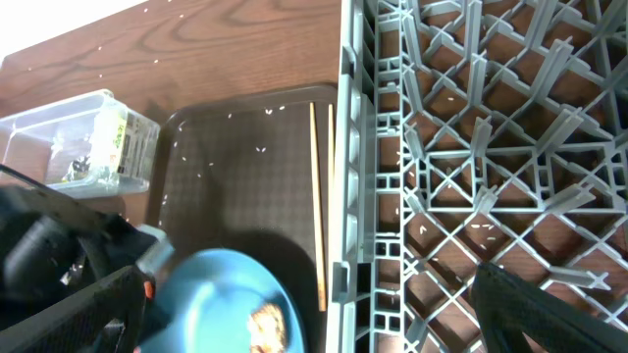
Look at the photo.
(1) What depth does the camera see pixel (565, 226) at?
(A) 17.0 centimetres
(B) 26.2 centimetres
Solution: B
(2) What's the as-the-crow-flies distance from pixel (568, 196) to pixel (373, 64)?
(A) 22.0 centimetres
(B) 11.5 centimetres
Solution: A
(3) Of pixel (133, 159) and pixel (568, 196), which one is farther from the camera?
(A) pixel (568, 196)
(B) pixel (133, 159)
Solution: B
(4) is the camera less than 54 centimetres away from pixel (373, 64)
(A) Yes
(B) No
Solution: A
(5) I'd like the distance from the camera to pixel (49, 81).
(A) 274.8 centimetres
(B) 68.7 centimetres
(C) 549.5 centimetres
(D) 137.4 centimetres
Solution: B
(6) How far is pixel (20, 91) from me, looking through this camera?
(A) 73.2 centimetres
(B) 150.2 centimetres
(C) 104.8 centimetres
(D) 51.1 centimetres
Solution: A
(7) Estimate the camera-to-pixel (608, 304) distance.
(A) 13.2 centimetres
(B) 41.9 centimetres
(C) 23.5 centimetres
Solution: C
